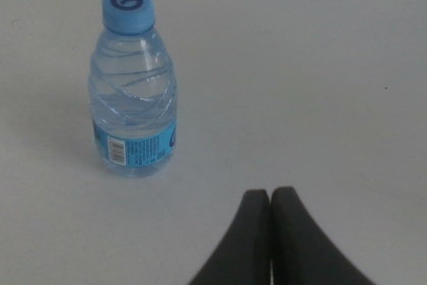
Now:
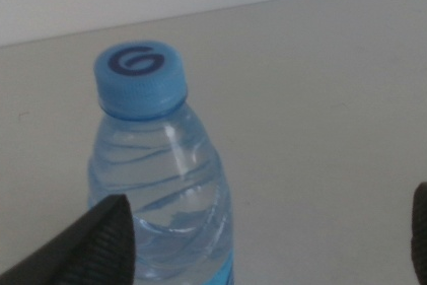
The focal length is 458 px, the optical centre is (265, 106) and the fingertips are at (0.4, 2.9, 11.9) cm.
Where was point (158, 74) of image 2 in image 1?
[139, 10]
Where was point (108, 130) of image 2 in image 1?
[106, 38]
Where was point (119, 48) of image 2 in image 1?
out of view
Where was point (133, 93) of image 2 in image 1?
[123, 20]
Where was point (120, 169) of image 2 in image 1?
[111, 62]
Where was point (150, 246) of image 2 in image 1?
[127, 106]
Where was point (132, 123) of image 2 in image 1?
[122, 36]
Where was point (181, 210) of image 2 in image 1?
[146, 89]
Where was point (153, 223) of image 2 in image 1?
[130, 94]
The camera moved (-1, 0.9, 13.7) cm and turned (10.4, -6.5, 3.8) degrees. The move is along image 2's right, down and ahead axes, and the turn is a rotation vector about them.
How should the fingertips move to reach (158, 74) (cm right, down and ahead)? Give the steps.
In image 1: (139, 10)
Lens distortion: small, but the point shifts too little to triangulate reliably
Depth ~ 15.3 cm
Right of the camera = (x - centre x) * depth / focal length = (158 - 265) * 15.3 / 458 = -3.6 cm
Down from the camera = (y - centre y) * depth / focal length = (74 - 106) * 15.3 / 458 = -1.1 cm
Offset = (right, down, depth) - fingertips = (-3.6, -1.1, 15.3) - (0.4, 2.9, 11.9) = (-4.0, -4.0, 3.4) cm
Between the fingers? no
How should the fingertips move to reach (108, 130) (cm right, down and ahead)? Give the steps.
In image 1: (106, 38)
Lens distortion: small
Without the rotation = (106, 38) rotated by (-10.4, 6.5, -3.8) degrees = (162, 131)
Disparity in x = 162 - 108 = 54 px
Pixels from centre = 162 - 265 = -103 px
Depth = (focal length * move right - pixels from centre * move ahead) / disparity = (458 * (-1) - (-103) * 13.7) / 54 = (-458 - (-1411.1)) / 54 = 953.1 / 54 = 17.7 cm
Right of the camera = (x - centre x) * depth / focal length = (108 - 265) * 17.7 / 458 = -6.1 cm
Down from the camera = (y - centre y) * depth / focal length = (130 - 106) * 17.7 / 458 = 0.9 cm
Offset = (right, down, depth) - fingertips = (-6.1, 0.9, 17.7) - (0.4, 2.9, 11.9) = (-6.5, -2.0, 5.8) cm
Between the fingers? no
